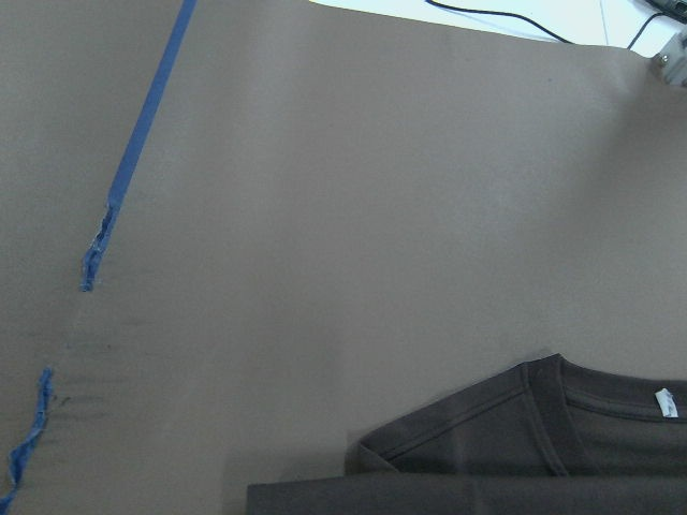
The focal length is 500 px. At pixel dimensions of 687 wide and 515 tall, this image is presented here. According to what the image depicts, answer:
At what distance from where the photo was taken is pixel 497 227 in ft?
1.05

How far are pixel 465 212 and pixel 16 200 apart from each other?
0.28 meters

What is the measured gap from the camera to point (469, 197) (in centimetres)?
32.8

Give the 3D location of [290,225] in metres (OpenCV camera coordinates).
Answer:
(-0.033, -0.021, 0.307)

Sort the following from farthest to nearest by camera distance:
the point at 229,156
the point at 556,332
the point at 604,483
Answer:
the point at 229,156
the point at 556,332
the point at 604,483

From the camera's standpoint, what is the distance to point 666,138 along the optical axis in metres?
0.37

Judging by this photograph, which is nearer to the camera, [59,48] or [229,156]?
[229,156]

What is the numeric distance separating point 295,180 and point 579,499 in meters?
0.24

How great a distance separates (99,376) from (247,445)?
0.09 m

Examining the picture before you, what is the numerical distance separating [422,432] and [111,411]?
16.0 centimetres

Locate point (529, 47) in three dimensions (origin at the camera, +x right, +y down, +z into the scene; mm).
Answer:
(147, -168, 394)

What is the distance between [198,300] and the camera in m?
0.28

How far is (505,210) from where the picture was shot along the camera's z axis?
12.85 inches

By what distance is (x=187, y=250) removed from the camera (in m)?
0.29

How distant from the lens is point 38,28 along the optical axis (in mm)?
355

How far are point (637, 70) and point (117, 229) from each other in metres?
0.40

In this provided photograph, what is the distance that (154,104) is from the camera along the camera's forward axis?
1.100 ft

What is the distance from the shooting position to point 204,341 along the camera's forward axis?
27.1 cm

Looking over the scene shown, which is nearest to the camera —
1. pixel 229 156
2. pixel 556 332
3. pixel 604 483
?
pixel 604 483

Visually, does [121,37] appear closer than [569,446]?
No

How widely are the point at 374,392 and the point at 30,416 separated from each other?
6.83 inches

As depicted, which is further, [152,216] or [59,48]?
[59,48]

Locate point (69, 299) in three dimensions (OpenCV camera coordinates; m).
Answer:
(-0.151, 0.022, 0.274)
